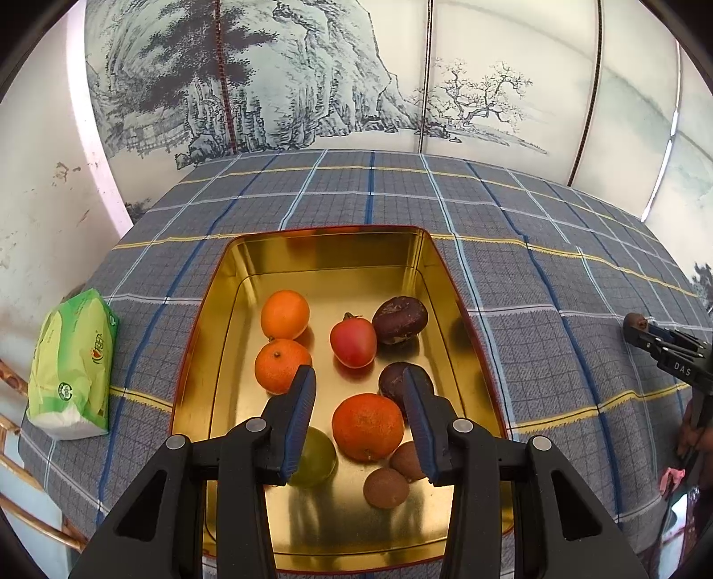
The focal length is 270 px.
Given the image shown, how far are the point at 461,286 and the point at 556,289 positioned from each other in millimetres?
126

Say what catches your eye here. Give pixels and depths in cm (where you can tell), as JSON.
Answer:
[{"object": "red fruit", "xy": [353, 342], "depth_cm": 17.9}, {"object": "green fruit", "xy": [319, 454], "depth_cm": 12.7}, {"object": "gold tin", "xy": [223, 356], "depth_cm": 19.5}, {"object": "green tissue pack", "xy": [71, 370]}]

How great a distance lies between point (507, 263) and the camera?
27.8cm

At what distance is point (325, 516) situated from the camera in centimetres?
12.6

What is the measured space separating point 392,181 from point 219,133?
1.668 ft

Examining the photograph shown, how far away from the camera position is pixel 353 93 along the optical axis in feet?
1.697

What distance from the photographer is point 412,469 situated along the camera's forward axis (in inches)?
5.08

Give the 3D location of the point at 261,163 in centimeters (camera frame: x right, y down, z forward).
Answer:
(-19.8, -28.7, 49.1)

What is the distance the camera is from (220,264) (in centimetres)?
19.8

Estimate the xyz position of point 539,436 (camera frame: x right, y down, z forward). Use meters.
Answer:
(0.054, 0.040, 0.062)

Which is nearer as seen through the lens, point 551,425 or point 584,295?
point 551,425

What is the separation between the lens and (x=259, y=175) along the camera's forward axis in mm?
443

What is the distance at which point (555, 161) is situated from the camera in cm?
56.7

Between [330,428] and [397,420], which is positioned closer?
[397,420]

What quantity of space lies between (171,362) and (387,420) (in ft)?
0.601

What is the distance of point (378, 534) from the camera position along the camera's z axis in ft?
0.387

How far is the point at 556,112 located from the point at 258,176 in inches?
30.61

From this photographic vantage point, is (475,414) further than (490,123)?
No
